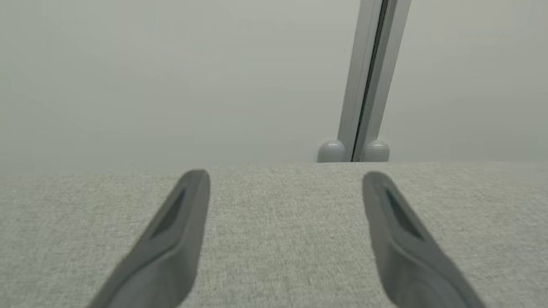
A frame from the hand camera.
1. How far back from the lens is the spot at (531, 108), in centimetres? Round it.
Approximately 61 cm.
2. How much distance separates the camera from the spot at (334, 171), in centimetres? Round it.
That's 27 cm.
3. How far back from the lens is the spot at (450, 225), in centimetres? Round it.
It's 21 cm away.
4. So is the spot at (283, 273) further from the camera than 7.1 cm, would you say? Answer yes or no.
yes
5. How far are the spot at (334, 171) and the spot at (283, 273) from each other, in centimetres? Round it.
Looks like 11 cm.
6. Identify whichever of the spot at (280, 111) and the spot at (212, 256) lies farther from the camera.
The spot at (280, 111) is farther.
